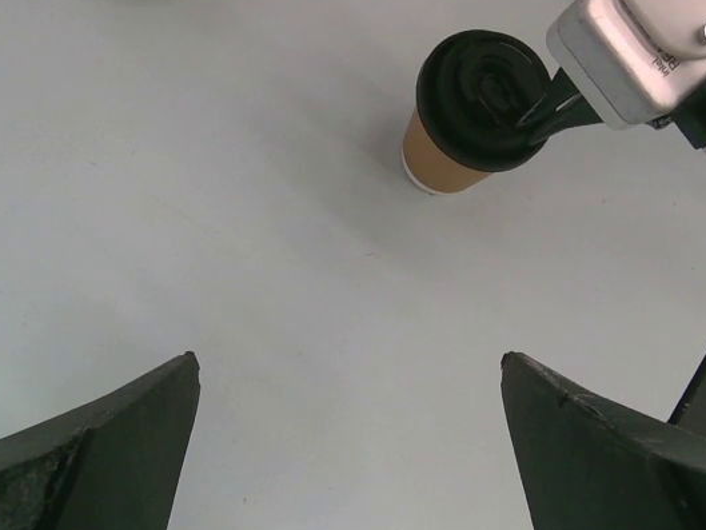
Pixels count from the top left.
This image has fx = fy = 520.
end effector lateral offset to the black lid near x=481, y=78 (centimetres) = 7.8 right
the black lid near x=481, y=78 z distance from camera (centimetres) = 30.8
